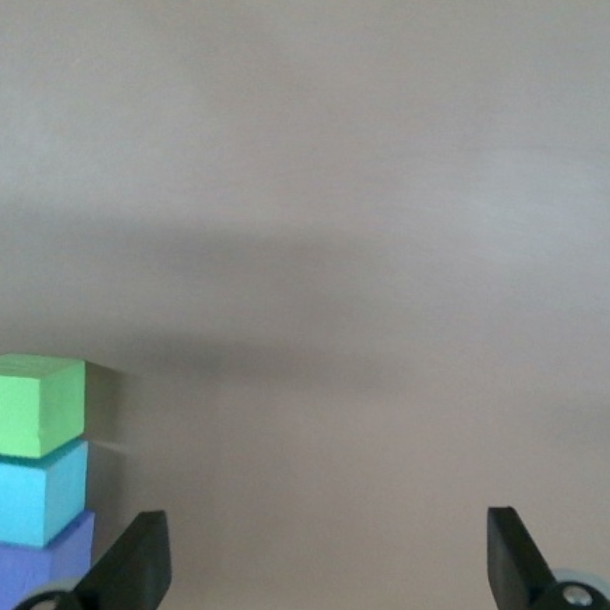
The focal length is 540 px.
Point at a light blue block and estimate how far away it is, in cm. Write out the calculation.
Pixel: (21, 501)
Endpoints: (25, 459), (25, 544)
Apparent size = 544 - 459 = 85 px
True size: about 6.1 cm
Depth = focal length * true size / apparent size = 540 * 6.1 / 85 = 38.8 cm
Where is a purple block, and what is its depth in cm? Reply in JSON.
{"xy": [6, 571], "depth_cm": 38.1}
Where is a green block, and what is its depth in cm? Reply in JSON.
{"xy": [18, 400], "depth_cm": 36.4}
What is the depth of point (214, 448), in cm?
43.3
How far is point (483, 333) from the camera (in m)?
0.410
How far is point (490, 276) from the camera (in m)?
0.403
